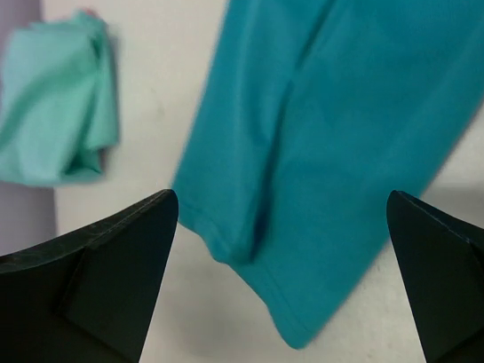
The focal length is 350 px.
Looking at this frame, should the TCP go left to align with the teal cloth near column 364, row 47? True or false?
false
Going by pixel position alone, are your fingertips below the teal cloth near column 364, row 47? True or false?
true
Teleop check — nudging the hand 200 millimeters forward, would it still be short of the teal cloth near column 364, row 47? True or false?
false
